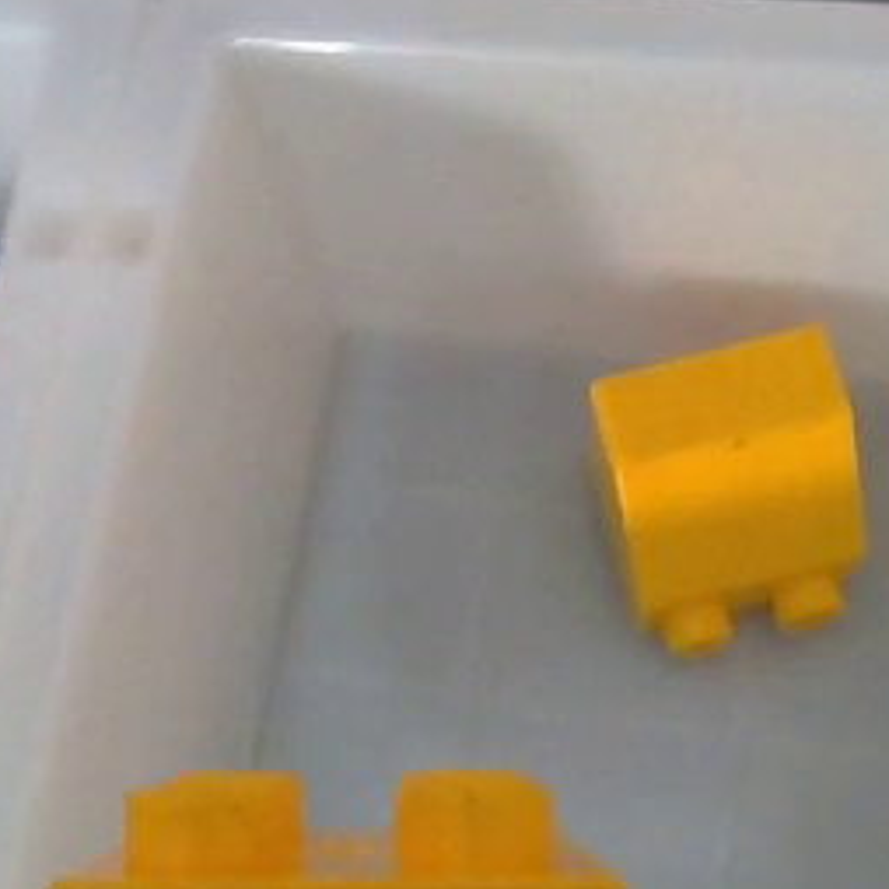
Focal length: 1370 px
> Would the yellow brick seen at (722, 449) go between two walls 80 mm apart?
Yes.
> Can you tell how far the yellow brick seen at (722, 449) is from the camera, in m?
0.18 m.
